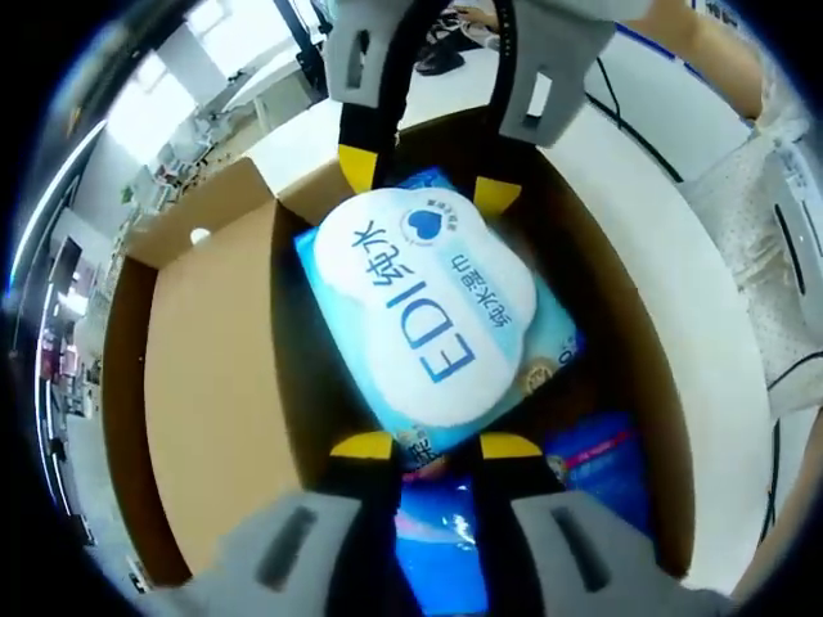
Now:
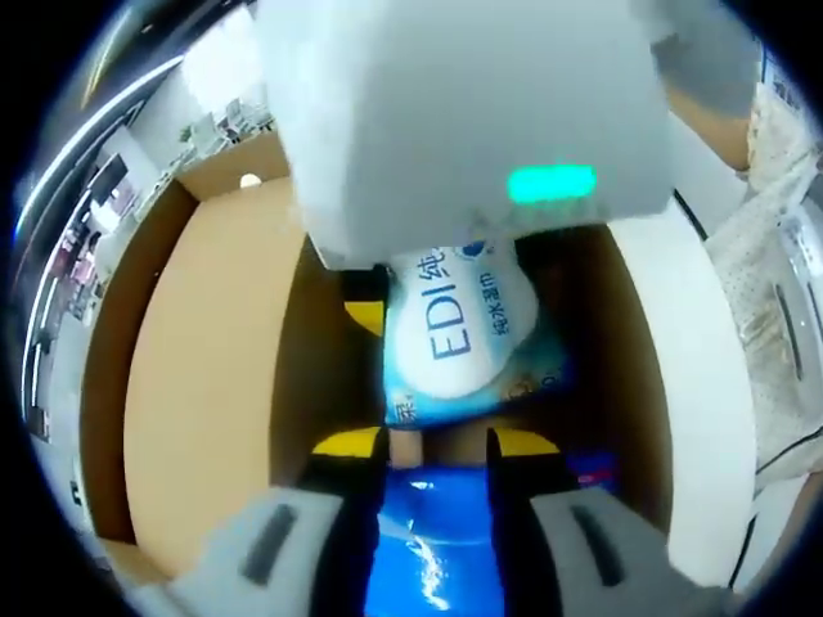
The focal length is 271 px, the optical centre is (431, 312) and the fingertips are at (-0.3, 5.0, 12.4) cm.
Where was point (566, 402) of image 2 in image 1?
[582, 372]
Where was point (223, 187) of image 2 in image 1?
[175, 249]
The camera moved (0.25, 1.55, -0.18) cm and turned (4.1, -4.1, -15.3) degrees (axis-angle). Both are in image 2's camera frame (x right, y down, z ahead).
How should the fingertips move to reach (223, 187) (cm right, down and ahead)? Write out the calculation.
Match in image 1: (175, 249)
Lens distortion: too large to triangulate
Depth by eye ≈ 15.8 cm
Right of the camera ≈ -17.5 cm
Down from the camera ≈ -10.5 cm
Offset = (right, down, depth) − fingertips = (-17.5, -10.5, 15.8) − (-0.3, 5.0, 12.4) = (-17.2, -15.5, 3.4) cm
If I closed now, would that point be between the fingertips? no
